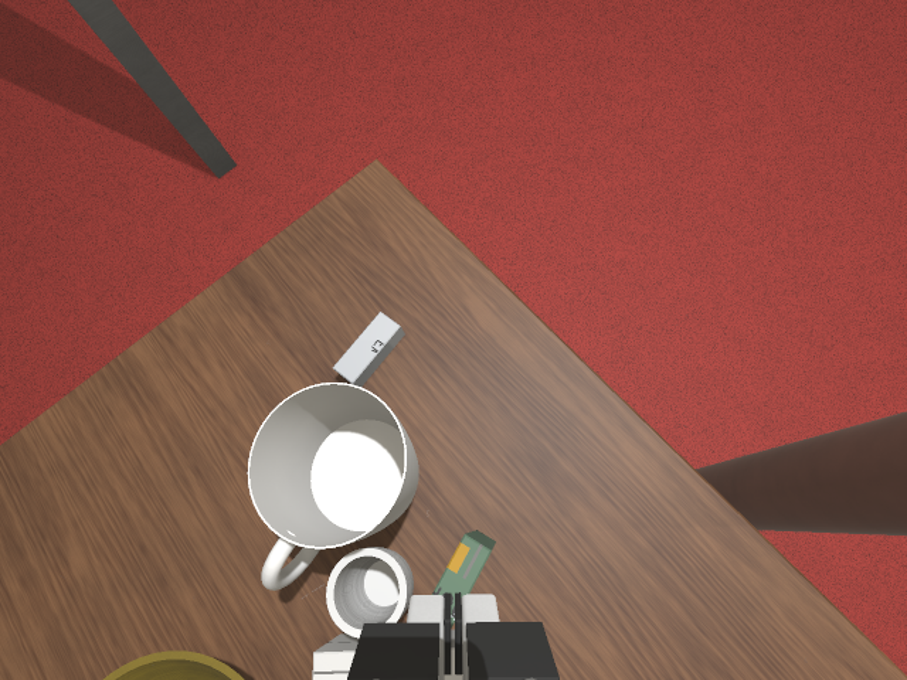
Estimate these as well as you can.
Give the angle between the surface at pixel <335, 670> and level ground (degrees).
0 deg.

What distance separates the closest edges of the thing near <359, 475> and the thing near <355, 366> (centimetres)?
2.1 cm.

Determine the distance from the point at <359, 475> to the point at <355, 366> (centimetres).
7.7 cm.

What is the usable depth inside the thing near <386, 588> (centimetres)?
4.8 cm.

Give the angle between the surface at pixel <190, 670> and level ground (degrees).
53 deg.

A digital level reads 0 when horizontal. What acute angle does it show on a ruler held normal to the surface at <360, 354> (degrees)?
90 deg.

